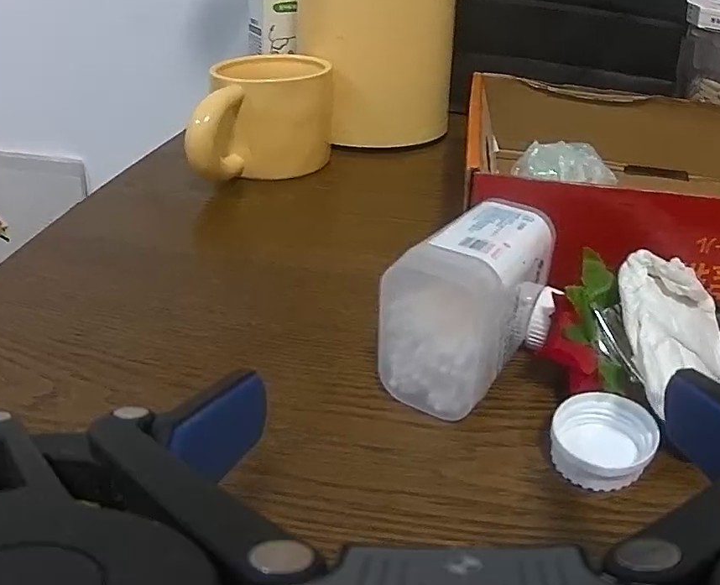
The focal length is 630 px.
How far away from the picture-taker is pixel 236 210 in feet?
1.38

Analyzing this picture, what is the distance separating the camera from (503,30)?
1.922ft

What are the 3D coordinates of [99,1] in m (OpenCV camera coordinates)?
(-0.401, -0.407, 0.794)

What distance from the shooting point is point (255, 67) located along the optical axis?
492 millimetres

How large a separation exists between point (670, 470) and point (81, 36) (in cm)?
93.7

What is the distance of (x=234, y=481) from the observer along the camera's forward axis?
223 mm

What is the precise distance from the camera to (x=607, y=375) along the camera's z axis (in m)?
0.23

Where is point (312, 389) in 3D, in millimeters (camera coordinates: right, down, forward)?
(-21, 42, 269)

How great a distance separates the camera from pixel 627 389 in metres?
0.23

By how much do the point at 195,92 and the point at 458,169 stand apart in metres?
0.50

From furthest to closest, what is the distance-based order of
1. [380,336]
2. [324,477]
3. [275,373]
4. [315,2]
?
[315,2]
[275,373]
[380,336]
[324,477]

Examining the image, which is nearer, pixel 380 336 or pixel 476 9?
pixel 380 336

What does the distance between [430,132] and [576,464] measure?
38.3 cm

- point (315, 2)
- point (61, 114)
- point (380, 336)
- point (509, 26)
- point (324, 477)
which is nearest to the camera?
point (324, 477)

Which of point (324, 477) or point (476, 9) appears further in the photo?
point (476, 9)

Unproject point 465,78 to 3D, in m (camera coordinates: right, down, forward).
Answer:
(0.107, -0.223, 0.620)

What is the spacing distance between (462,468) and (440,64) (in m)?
0.39

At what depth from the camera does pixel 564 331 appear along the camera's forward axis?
0.804 feet

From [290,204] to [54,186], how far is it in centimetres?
72.9

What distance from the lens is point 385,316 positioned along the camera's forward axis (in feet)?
0.80

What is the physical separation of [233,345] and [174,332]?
0.03m

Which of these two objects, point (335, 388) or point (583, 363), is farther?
point (335, 388)

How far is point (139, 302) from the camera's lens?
325 mm
